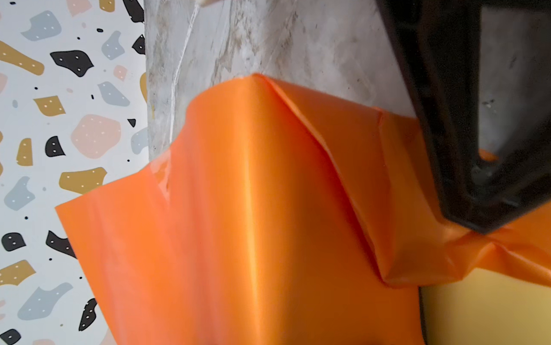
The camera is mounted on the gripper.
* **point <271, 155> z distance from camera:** 2.6in
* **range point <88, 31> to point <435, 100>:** 20.0in
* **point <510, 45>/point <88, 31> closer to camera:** point <510, 45>
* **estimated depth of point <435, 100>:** 2.5in
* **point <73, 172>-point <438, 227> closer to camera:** point <438, 227>
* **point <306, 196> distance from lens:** 2.7in
